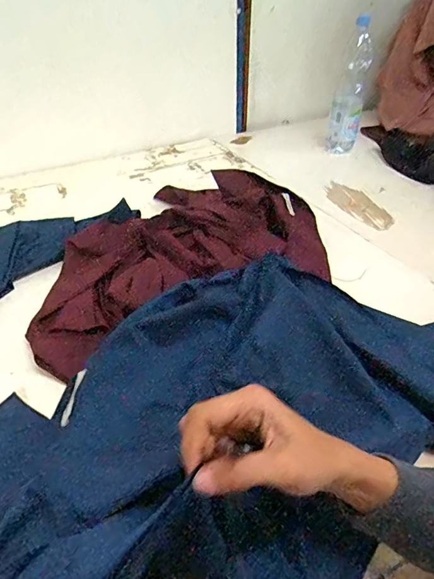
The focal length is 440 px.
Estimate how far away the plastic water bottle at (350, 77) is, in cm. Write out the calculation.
Edges: (366, 14), (338, 154)
Real size ≈ 40.4 cm
Size in the image = √((366 - 338)² + (154 - 14)²) = 143 px
Distance from the camera = focal length · real size / size in the image = 440 · 40.4 / 143 = 124.3 cm
